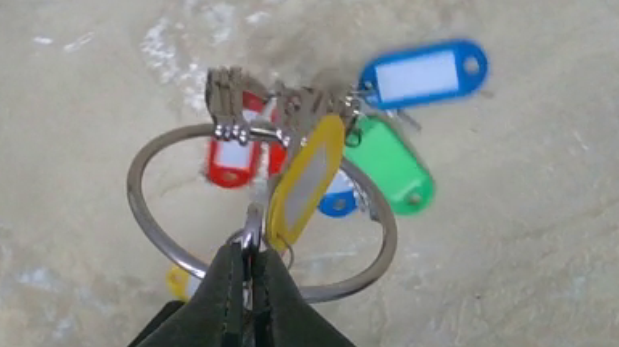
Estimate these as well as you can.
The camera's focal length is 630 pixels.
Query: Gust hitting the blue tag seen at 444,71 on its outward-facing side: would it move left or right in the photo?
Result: left
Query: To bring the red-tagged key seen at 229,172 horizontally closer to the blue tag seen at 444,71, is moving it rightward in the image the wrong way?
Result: no
